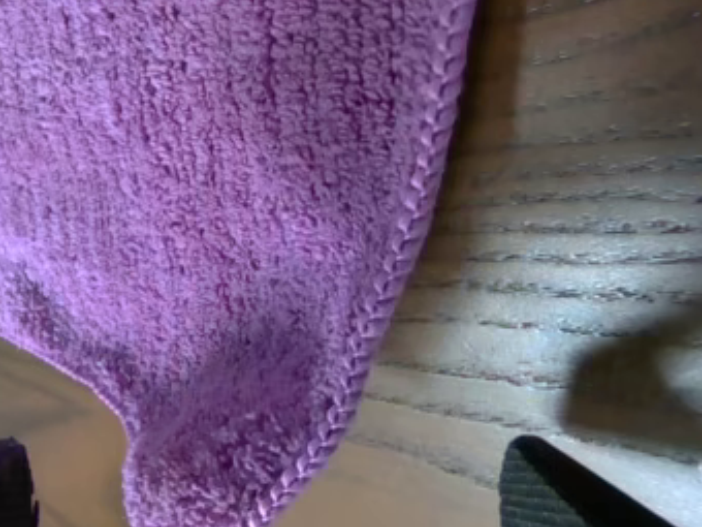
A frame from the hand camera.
gripper move to the purple towel at pixel [89, 83] (L/R, U/D, F/B) (m; positive means right and up and forward)	[-0.033, 0.045, 0.059]
